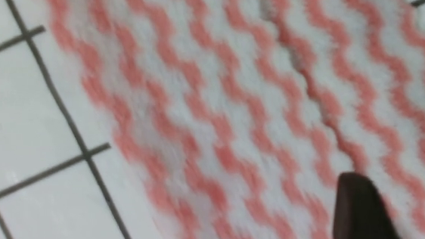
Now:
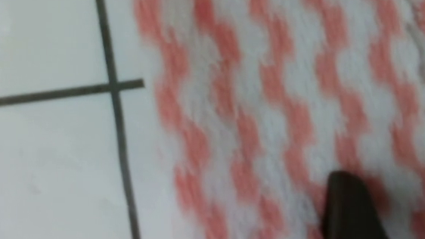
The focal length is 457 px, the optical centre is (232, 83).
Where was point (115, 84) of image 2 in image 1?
[26, 35]
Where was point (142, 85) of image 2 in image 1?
[45, 30]
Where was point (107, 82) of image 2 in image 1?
[19, 35]
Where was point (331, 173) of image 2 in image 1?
on the gripper
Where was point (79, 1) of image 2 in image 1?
out of view
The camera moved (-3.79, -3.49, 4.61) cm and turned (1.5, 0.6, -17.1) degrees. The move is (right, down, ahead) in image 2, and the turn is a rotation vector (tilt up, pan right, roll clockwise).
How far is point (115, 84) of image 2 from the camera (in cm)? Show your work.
In image 1: (26, 35)
Lens distortion: small
Corrected for the turn = (26, 35) rotated by (-1.5, -0.6, 17.1) degrees = (43, -12)
Disparity in y = -12 − 84 = -96 px
Pixels from centre = -12 − 83 = -95 px
Depth = (focal length × move down − pixels from centre × move ahead) ÷ disparity = (457 × (-3.49) − (-95) × 4.61) ÷ (-96) = (-1594.93 − (-437.95)) ÷ (-96) = -1156.98 ÷ (-96) = 12.1 cm
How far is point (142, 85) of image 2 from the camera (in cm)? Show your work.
In image 1: (45, 30)
Lens distortion: small
Corrected for the turn = (45, 30) rotated by (-1.5, -0.6, 17.1) degrees = (62, -12)
Disparity in y = -12 − 85 = -97 px
Pixels from centre = -12 − 83 = -95 px
Depth = (focal length × move down − pixels from centre × move ahead) ÷ disparity = (457 × (-3.49) − (-95) × 4.61) ÷ (-97) = (-1594.93 − (-437.95)) ÷ (-97) = -1156.98 ÷ (-97) = 11.9 cm
